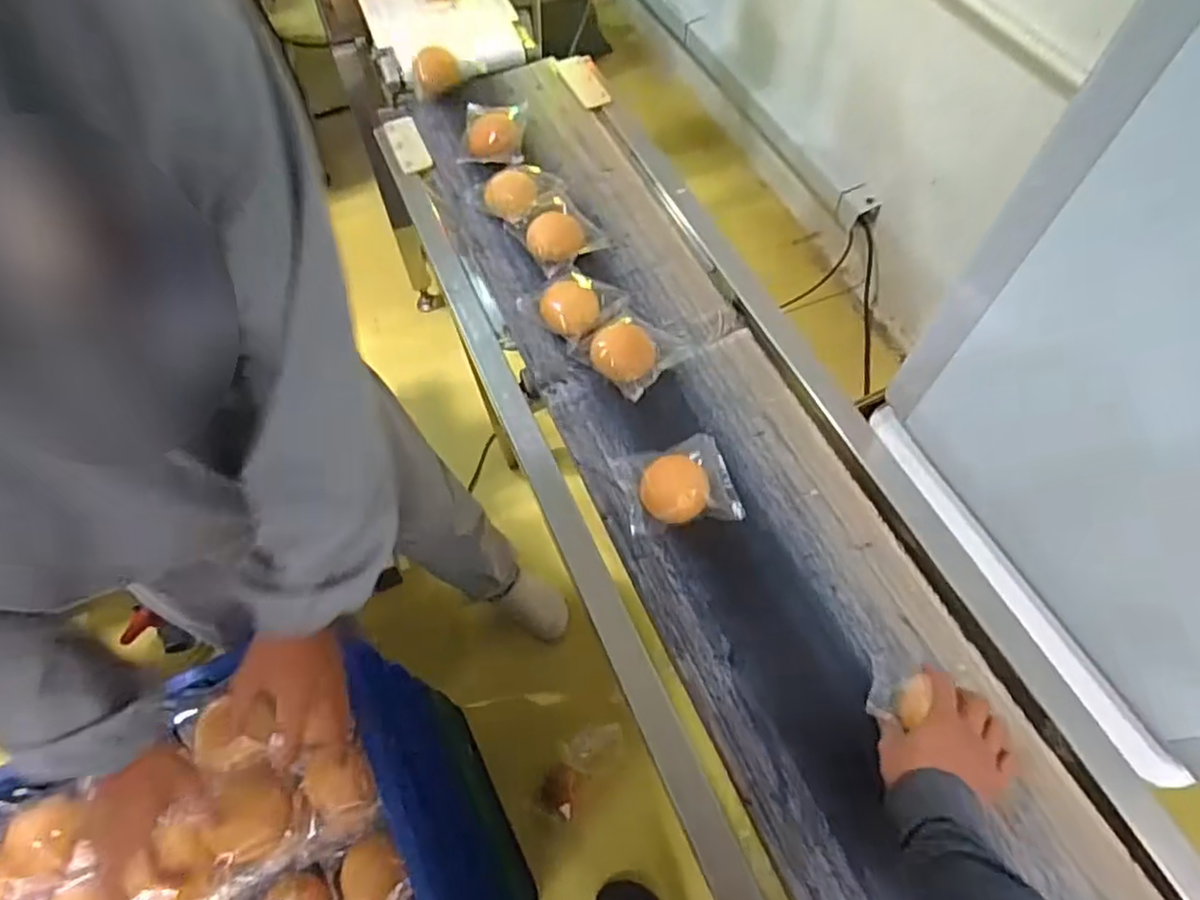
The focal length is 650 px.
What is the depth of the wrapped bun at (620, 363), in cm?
85.4
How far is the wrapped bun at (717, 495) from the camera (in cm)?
76.9
